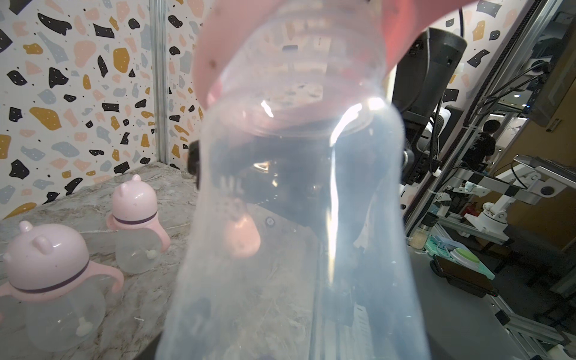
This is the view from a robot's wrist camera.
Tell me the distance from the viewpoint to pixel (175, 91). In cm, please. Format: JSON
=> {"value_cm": 75.4}
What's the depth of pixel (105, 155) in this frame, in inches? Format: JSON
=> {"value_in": 24.9}
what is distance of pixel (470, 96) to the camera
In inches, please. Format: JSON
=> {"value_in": 20.6}
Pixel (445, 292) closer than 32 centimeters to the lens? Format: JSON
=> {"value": false}
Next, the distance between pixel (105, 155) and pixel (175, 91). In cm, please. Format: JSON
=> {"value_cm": 31.3}
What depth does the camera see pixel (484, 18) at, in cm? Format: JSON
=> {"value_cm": 46.5}
